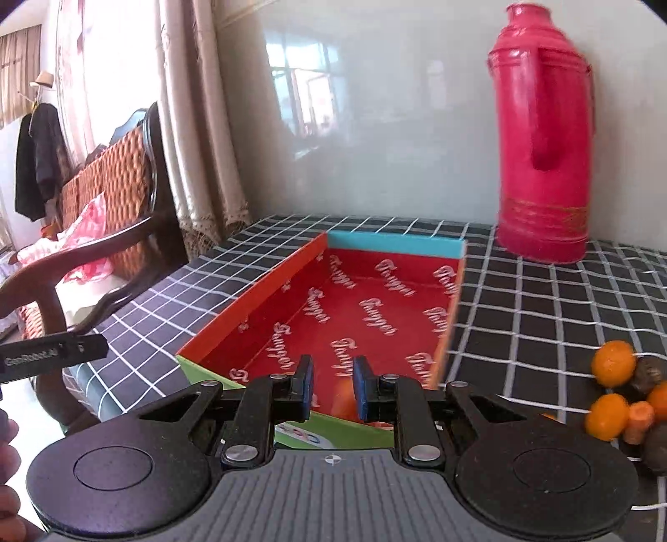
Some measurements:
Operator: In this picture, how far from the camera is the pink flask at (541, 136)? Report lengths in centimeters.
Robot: 25.9 cm
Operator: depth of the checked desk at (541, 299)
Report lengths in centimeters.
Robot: 27.7 cm
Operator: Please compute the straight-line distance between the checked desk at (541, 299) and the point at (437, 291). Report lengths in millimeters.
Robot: 119 mm
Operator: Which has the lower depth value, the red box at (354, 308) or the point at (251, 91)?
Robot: The red box at (354, 308)
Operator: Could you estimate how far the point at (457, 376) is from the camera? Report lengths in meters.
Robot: 0.218 m
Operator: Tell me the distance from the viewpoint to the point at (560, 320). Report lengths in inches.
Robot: 9.6 in
